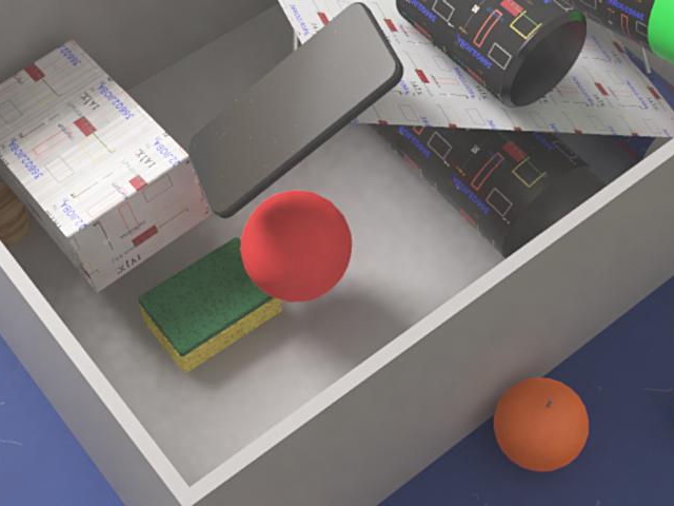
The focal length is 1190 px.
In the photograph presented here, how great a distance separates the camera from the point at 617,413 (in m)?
0.822

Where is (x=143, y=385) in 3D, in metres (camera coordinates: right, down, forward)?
(-0.134, 0.092, 0.822)

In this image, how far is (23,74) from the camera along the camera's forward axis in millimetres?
845

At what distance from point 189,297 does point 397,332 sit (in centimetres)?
15.0

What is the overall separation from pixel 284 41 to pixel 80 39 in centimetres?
18.5

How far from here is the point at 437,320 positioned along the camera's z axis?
60.7 centimetres

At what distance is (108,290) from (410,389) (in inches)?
11.75

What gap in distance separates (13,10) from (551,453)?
18.46 inches

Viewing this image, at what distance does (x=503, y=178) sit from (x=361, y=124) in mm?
164

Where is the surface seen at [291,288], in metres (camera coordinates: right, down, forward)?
(-0.030, 0.023, 0.782)

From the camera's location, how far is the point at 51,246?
0.879 m

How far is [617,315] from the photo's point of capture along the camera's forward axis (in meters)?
0.854

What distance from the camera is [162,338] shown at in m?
0.822

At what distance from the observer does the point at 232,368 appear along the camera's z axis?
830 millimetres

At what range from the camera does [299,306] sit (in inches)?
33.75

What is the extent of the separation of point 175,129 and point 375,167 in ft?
0.532

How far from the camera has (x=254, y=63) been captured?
97.6 cm

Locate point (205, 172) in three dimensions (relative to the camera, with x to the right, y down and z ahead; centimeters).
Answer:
(-8.2, -5.1, 74.3)
